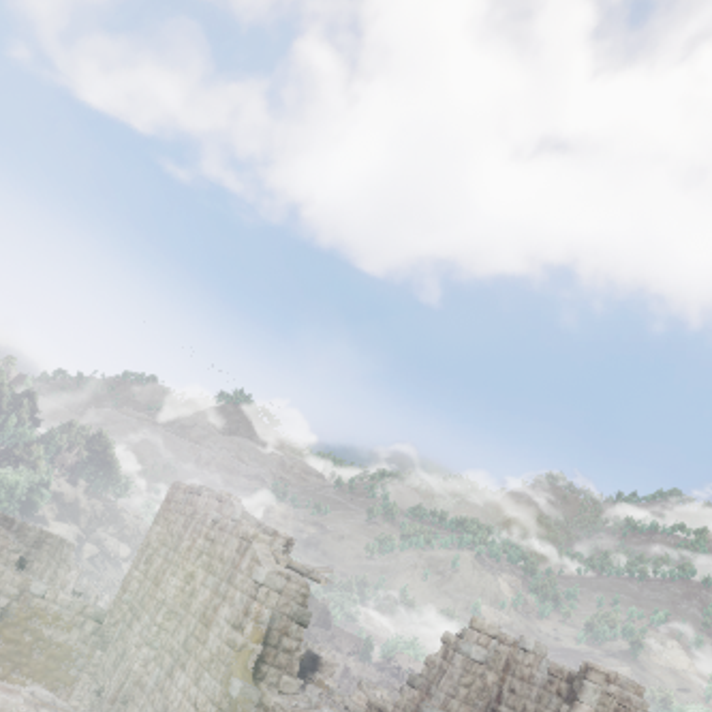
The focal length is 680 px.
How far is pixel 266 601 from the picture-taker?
733 inches

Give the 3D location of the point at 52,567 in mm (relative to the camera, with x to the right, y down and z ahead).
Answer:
(-16676, 11872, 34884)

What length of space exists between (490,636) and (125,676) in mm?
12346

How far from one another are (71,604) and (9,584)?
2474 mm

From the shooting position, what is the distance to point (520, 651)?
2254 cm

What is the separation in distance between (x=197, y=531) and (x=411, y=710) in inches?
408

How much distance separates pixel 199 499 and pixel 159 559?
9.84 feet

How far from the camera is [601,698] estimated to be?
63.3 feet

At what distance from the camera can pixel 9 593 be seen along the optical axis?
23.9 m

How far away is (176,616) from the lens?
21.8 metres

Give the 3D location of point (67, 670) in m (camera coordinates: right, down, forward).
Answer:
(-11.33, 12.49, 24.63)

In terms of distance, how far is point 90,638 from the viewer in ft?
82.8

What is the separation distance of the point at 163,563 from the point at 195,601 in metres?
4.64

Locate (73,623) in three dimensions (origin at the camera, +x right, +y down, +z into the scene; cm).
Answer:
(-1115, 1072, 2497)

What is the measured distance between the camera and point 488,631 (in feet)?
74.8

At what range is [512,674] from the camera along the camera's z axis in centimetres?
2225

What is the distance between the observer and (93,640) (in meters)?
25.3

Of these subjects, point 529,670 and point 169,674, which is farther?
point 529,670

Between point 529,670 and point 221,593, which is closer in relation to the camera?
point 221,593

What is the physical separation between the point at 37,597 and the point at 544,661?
18.4 meters
